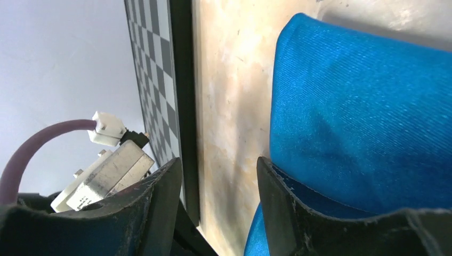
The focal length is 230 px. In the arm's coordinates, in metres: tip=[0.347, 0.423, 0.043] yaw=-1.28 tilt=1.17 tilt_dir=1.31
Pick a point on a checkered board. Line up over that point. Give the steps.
Checkered board: pixel (148, 14)
Where the gripper would land: (220, 161)
Offset right in the image ≈ -0.186 m
Offset up in the image ≈ 0.102 m
Image right, in the arm's axes = (cos(yaw), sin(yaw)) = (cos(-1.28), sin(-1.28)) = (0.287, -0.958)
Image up, in the arm's axes = (-sin(yaw), cos(yaw)) = (0.958, 0.287)
Move = offset right × image right + offset up × image up = -0.186 × (0.287, -0.958) + 0.102 × (0.958, 0.287) = (0.044, 0.207) m
New position = tip + move = (0.347, 0.423) + (0.044, 0.207) = (0.391, 0.630) m
Length of the move = √(0.044² + 0.207²) = 0.212 m
Lined up before moving (within 0.02 m)? 0.212 ≥ 0.02, so no
